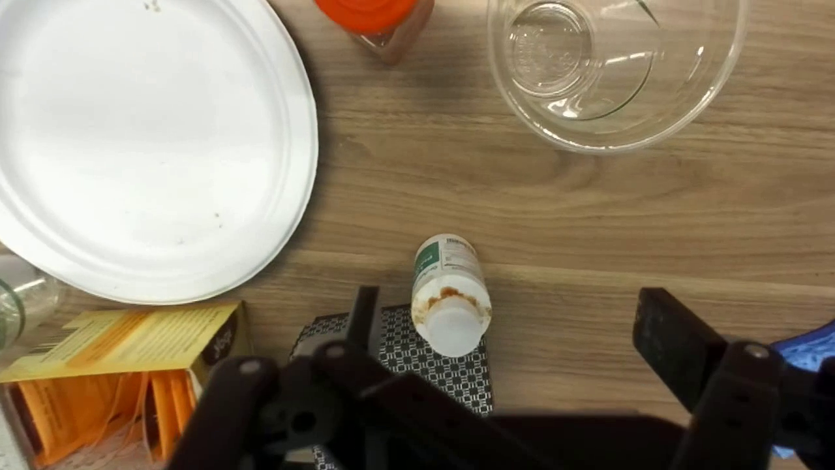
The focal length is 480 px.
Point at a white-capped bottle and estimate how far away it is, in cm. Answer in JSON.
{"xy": [451, 299], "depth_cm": 23.2}
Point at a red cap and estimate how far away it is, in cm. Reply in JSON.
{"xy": [363, 20], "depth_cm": 17.9}
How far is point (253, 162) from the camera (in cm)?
30.0
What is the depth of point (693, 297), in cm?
32.6
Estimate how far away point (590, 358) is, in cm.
34.0
